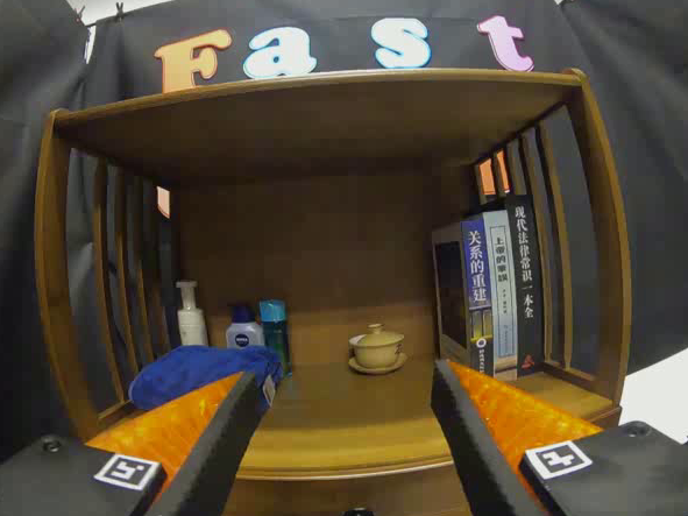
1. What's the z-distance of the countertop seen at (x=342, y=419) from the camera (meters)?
0.414 m
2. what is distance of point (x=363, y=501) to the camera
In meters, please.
0.284 m
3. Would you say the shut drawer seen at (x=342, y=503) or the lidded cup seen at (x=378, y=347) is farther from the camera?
the lidded cup
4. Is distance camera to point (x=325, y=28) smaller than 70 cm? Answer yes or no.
no
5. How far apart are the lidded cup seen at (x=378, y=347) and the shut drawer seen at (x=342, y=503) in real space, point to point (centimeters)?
30.5 cm
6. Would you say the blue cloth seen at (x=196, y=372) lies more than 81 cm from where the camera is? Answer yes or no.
no
